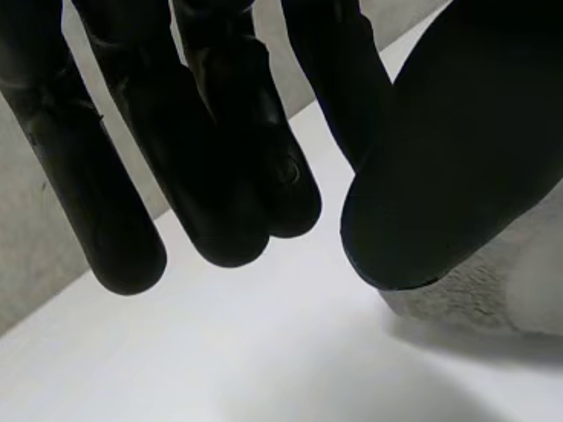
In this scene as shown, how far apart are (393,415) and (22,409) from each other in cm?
34.5

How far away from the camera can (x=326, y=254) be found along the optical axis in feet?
1.376

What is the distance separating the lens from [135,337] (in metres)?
0.472

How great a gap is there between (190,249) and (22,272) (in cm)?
21.9

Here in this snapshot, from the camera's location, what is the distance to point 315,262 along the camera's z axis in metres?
0.417

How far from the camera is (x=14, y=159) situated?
2.055 ft

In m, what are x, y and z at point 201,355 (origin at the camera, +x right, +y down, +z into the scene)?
(-0.054, 0.097, 0.396)

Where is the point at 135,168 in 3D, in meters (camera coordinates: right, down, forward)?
(-0.159, -0.045, 0.670)

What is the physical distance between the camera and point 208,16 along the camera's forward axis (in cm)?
14.8

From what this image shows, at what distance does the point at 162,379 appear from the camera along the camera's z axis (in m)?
0.396

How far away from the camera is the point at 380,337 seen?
315 mm

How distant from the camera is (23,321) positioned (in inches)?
25.85

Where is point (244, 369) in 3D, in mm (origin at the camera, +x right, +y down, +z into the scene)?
(-23, 96, 355)

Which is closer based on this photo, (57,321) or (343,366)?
(343,366)

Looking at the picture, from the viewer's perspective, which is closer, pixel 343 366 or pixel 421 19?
pixel 343 366

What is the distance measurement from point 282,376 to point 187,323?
0.446ft

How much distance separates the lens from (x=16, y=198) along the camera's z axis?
24.97 inches

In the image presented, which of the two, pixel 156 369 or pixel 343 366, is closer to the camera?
pixel 343 366

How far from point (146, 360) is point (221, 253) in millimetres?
322

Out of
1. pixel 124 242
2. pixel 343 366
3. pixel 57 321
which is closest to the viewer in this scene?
pixel 124 242

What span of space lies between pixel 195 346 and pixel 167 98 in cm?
30.1

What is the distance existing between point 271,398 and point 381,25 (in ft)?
1.771

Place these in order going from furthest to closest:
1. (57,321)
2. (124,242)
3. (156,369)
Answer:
(57,321) → (156,369) → (124,242)
